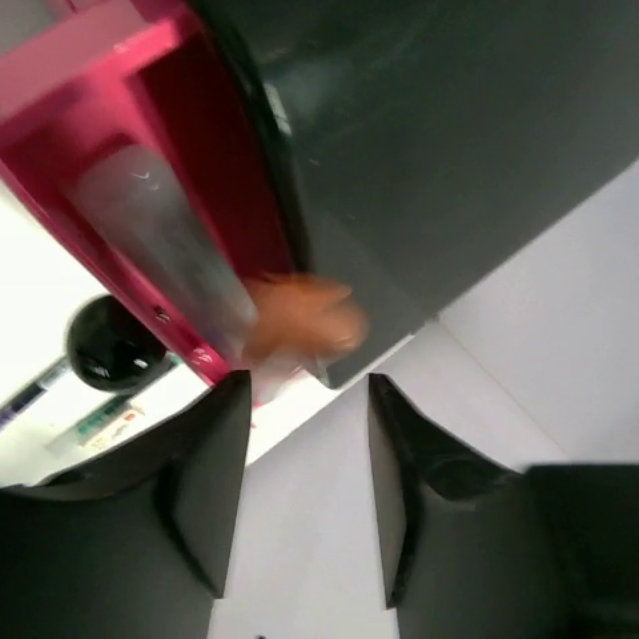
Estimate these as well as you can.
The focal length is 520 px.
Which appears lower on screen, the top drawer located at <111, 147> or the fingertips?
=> The fingertips are lower in the image.
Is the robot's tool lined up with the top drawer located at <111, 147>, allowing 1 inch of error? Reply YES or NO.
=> NO
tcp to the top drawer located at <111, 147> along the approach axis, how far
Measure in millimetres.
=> The top drawer located at <111, 147> is 19 millimetres ahead.
